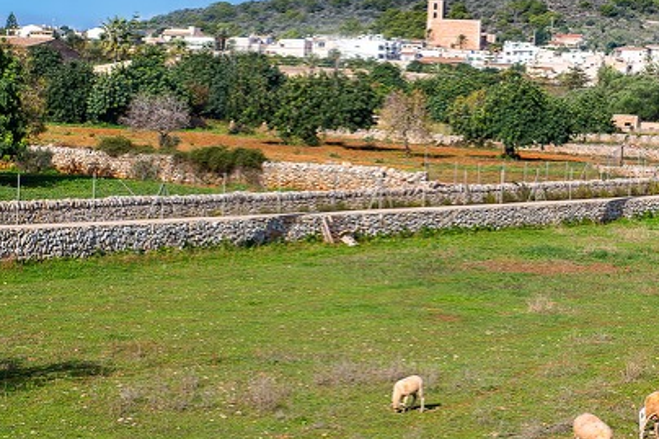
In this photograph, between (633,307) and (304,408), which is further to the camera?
(633,307)

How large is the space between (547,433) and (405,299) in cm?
1358

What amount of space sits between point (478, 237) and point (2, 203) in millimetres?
17967

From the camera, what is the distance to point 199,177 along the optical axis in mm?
62281

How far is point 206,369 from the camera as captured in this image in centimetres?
2225

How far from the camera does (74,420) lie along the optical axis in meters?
18.6

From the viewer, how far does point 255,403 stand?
19492 millimetres

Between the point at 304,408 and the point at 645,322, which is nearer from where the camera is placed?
the point at 304,408

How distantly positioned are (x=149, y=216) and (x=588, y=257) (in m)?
15.1

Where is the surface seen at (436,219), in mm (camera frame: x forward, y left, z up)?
(46125, -4117, 0)

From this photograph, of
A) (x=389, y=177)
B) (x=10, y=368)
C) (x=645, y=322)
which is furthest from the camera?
(x=389, y=177)

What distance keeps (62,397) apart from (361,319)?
9605 millimetres

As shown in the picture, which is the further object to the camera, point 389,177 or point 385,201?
point 389,177

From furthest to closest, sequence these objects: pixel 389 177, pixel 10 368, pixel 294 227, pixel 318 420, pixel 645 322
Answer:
pixel 389 177 > pixel 294 227 > pixel 645 322 > pixel 10 368 > pixel 318 420

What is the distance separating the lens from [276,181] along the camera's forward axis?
63.2 metres

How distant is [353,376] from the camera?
21437 millimetres

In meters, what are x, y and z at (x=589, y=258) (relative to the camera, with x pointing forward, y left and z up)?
(40.77, -8.88, -1.34)

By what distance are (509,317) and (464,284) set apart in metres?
5.36

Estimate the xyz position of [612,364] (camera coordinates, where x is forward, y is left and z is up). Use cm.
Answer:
(2263, -535, -274)

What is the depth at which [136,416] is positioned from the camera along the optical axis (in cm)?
1885

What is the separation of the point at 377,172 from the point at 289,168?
4.80m

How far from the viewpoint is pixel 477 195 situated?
49.8 meters

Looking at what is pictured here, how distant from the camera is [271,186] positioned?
6165cm
